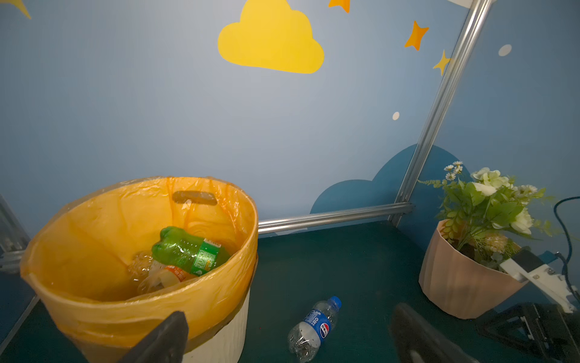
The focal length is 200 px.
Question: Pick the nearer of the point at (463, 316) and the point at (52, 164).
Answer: the point at (52, 164)

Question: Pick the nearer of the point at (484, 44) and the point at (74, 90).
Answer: the point at (74, 90)

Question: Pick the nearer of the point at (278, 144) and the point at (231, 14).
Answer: the point at (231, 14)

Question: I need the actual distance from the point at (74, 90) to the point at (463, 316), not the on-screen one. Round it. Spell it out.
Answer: ninety-seven centimetres

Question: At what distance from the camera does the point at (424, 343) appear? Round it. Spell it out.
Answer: seven centimetres

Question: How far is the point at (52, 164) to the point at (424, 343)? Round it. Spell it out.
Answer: sixty-four centimetres

